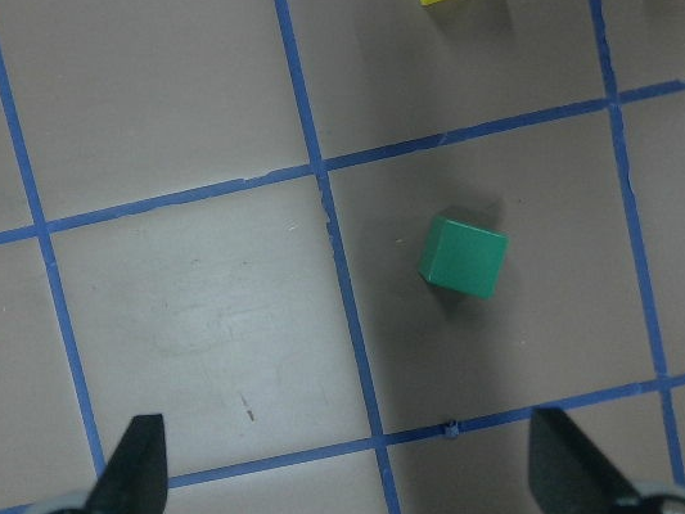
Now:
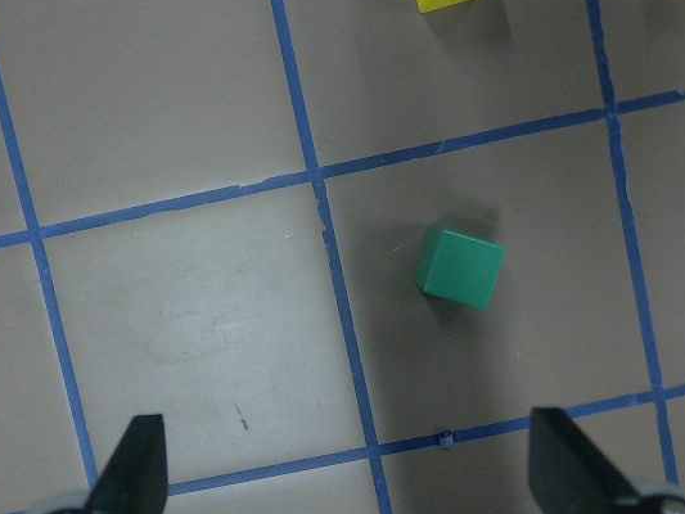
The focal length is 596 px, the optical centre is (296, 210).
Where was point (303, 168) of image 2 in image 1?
[307, 161]
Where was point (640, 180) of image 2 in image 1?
[643, 169]
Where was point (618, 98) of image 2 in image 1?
[620, 88]
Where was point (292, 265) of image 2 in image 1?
[296, 257]
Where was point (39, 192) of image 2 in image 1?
[45, 187]
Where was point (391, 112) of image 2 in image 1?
[393, 104]
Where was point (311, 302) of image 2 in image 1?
[316, 294]
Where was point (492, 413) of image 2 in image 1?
[497, 402]
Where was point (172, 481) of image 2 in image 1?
[181, 473]
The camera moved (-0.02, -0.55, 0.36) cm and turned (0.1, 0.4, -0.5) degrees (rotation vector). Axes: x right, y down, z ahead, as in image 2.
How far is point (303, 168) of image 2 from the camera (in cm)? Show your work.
In image 1: (307, 161)
Lens distortion: small
With the camera's turn undone = (307, 161) rotated by (-0.1, -0.4, 0.5) degrees = (303, 162)
Parallax in y = 162 - 168 = -6 px, too small to triangulate
Depth ≈ 48.5 cm
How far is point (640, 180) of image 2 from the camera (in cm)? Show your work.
In image 1: (643, 169)
Lens distortion: small
With the camera's turn undone = (643, 169) rotated by (-0.1, -0.4, 0.5) degrees = (638, 173)
Parallax in y = 173 - 180 = -7 px, too small to triangulate
Depth ≈ 47.8 cm
